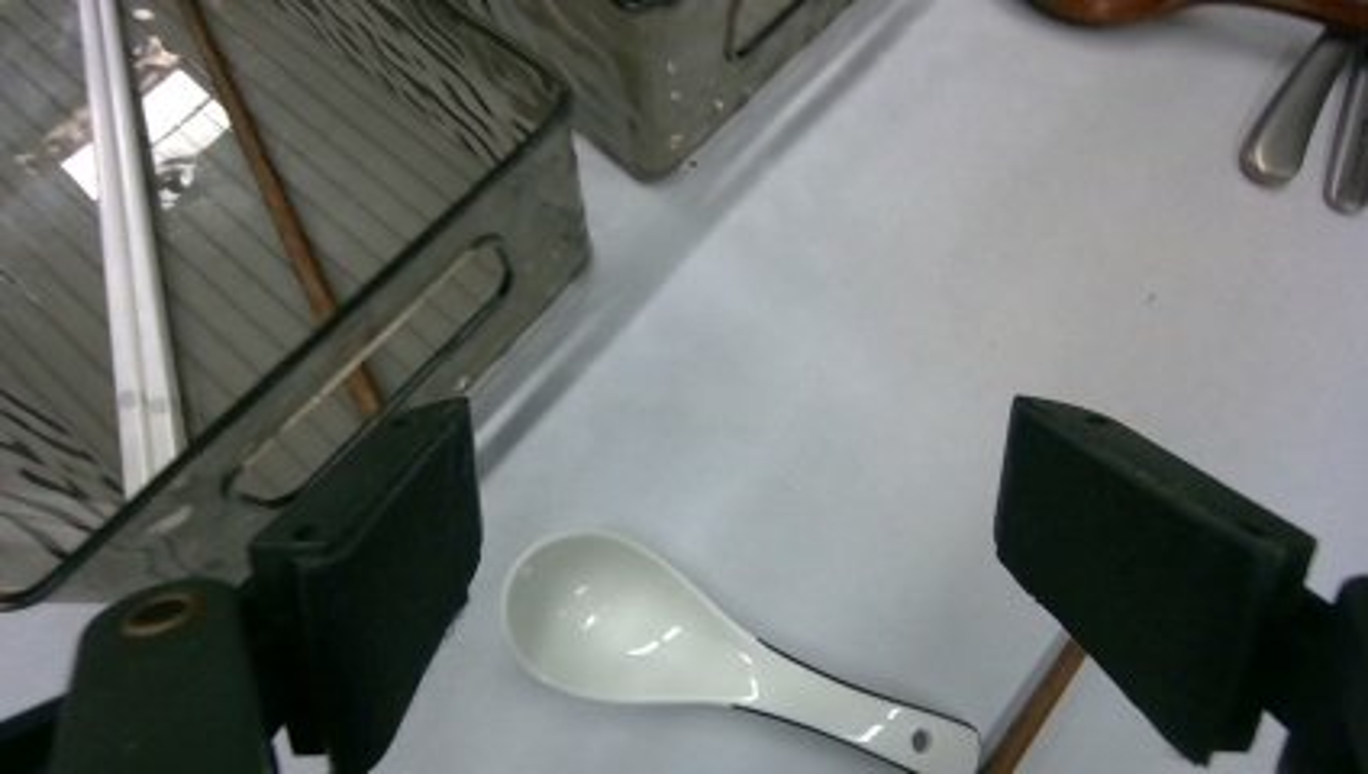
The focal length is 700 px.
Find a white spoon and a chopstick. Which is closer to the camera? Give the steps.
White spoon: at (621, 633), depth ~ 18.9 cm
Chopstick: at (140, 340), depth ~ 21.2 cm
Compare the depths: 18.9 < 21.2
Closer: white spoon
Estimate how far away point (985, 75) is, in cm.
26.0
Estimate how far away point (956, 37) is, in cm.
26.5
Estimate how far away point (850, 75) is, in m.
0.258
